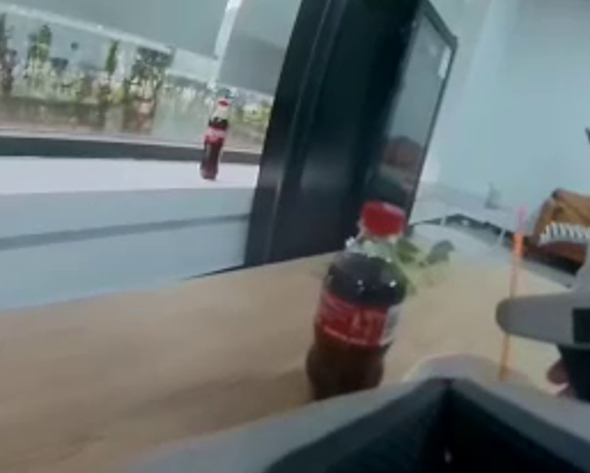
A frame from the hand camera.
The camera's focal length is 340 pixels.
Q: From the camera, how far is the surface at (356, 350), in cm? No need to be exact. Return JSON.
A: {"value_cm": 23}
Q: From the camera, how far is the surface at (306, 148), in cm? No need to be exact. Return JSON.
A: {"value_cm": 80}
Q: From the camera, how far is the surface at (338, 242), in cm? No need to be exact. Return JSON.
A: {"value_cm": 97}
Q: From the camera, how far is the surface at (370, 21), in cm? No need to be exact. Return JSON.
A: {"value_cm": 80}
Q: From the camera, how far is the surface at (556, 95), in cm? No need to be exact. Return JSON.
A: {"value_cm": 229}
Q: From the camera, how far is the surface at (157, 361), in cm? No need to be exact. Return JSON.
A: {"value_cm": 28}
